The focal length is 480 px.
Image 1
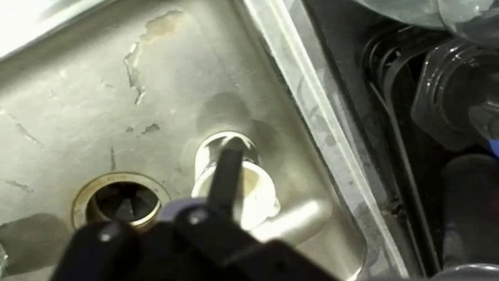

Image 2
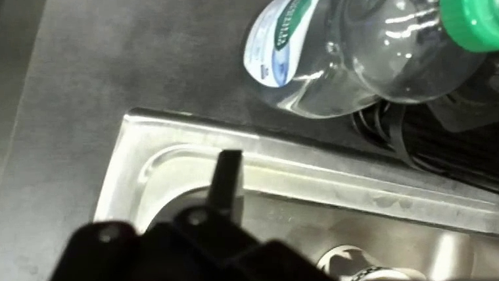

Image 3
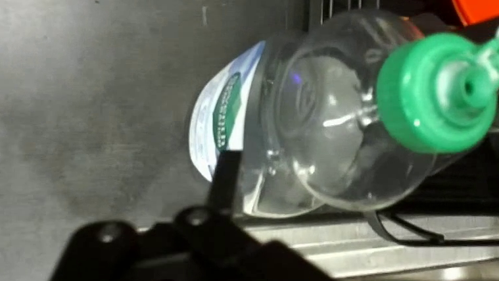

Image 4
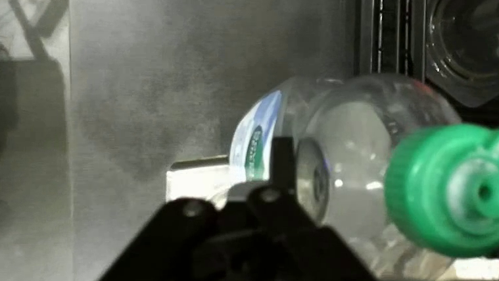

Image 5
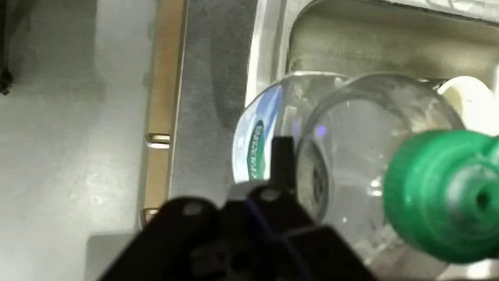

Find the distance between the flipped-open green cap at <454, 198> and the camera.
The flipped-open green cap at <454, 198> is at a depth of 10.0 cm.
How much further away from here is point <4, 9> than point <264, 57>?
Along the viewing axis, point <4, 9> lies beyond point <264, 57> by 70.4 cm.
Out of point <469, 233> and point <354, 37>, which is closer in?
Weighing point <469, 233> against point <354, 37> for camera distance, the nearer is point <469, 233>.
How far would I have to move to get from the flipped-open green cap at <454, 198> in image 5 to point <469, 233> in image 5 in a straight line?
Taking depth into account, the flipped-open green cap at <454, 198> in image 5 and point <469, 233> in image 5 are 0.8 cm apart.
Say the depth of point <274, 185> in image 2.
The depth at point <274, 185> in image 2 is 34.6 cm.
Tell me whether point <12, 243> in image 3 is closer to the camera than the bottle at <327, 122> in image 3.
No.
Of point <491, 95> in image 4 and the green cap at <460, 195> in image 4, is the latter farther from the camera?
No.
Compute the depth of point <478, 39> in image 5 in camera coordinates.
The depth of point <478, 39> in image 5 is 54.2 cm.
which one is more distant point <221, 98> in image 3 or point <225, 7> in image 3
Seen from the camera, of point <221, 98> in image 3 and point <225, 7> in image 3 the further one is point <225, 7> in image 3.
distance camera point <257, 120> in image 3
The camera sees point <257, 120> in image 3 at a depth of 18.1 cm.
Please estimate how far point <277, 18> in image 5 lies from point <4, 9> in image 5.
Taking depth into account, point <277, 18> in image 5 and point <4, 9> in image 5 are 92.7 cm apart.
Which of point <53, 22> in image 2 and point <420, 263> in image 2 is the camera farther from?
Of the pair point <53, 22> in image 2 and point <420, 263> in image 2, the one farther out is point <420, 263> in image 2.
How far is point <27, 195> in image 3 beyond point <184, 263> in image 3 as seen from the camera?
Point <27, 195> in image 3 is more remote from the camera than point <184, 263> in image 3 by 18.1 cm.
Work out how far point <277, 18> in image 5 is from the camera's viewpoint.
Point <277, 18> in image 5 has a depth from the camera of 41.3 cm.
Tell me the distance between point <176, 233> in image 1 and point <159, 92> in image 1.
From point <176, 233> in image 1 to point <159, 92> in image 1 it is 41.5 cm.
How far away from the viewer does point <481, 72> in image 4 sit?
Point <481, 72> in image 4 sits 31.8 cm from the camera.
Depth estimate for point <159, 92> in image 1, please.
The distance between the lens and point <159, 92> in image 1 is 51.3 cm.
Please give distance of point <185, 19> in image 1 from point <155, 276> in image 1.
In the real scene, point <185, 19> in image 1 and point <155, 276> in image 1 are separated by 40.2 cm, point to point.
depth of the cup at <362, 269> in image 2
The cup at <362, 269> in image 2 lies at roughly 38.6 cm from the camera.
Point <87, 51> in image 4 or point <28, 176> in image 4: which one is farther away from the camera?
Of point <87, 51> in image 4 and point <28, 176> in image 4, the more remote from the camera is point <28, 176> in image 4.
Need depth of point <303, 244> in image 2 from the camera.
The distance between the lens and point <303, 244> in image 2 is 37.4 cm.
